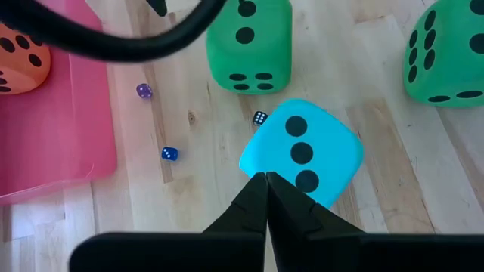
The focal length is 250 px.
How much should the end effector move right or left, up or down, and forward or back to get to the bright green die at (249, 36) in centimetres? 0.6 left; 6.6 up; 13.5 forward
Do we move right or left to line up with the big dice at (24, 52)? left
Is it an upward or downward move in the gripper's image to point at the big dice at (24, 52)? up
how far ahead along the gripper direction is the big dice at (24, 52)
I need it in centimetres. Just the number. 22.3
